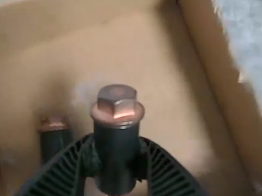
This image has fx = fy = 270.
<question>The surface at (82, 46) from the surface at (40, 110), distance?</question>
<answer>The surface at (82, 46) and the surface at (40, 110) are 2.2 inches apart.</answer>
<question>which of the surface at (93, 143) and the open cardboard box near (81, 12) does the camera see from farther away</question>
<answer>Of the surface at (93, 143) and the open cardboard box near (81, 12), the one with the larger depth is the open cardboard box near (81, 12).</answer>
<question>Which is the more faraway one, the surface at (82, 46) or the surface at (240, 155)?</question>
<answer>Of the surface at (82, 46) and the surface at (240, 155), the one with the larger depth is the surface at (82, 46).</answer>
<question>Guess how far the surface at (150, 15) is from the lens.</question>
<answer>The distance between the lens and the surface at (150, 15) is 8.2 inches.</answer>
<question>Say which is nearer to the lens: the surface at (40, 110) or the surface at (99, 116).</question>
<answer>In the depth comparison of the surface at (40, 110) and the surface at (99, 116), the closer one is the surface at (99, 116).</answer>
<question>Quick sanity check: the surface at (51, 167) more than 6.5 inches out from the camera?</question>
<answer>Nope.</answer>
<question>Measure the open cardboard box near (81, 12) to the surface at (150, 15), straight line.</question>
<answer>The Euclidean distance from the open cardboard box near (81, 12) to the surface at (150, 15) measures 2.1 inches.</answer>
